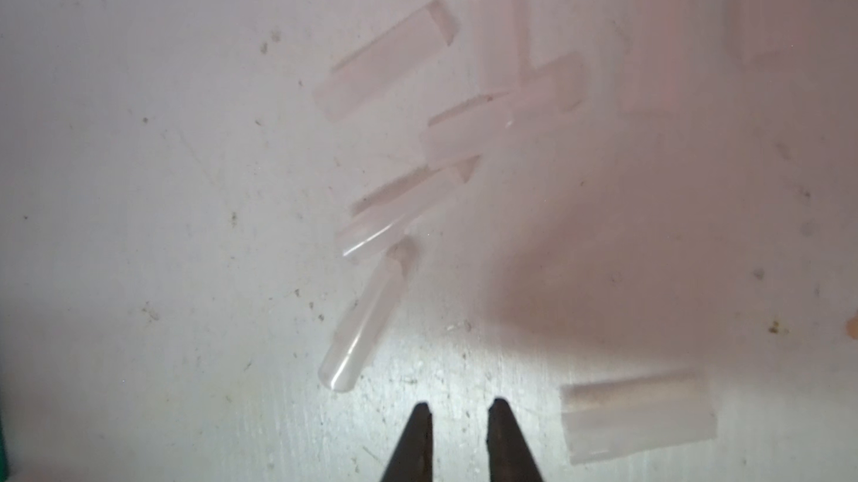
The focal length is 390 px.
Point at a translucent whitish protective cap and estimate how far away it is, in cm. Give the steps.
Pixel: (625, 417)
Opposite edges: (563, 426), (711, 404)
Span in pixels = √((711 - 563)² + (426 - 404)²) = 150 px
Physical span ≈ 4.3 cm
Depth = focal length · physical span / span in pixels = 390 · 4.3 / 150 = 11.2 cm
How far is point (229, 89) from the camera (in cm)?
13.4
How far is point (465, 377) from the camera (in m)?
0.128
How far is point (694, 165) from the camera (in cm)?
10.8
